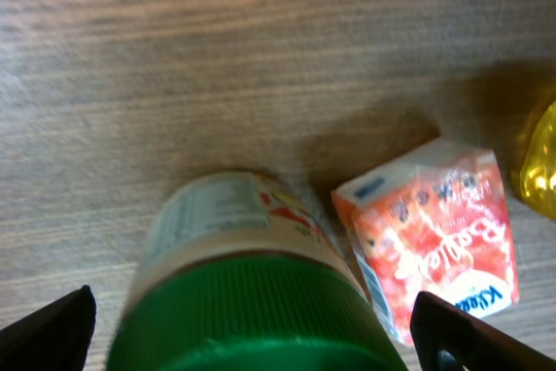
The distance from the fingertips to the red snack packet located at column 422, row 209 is sixty-seven millimetres.
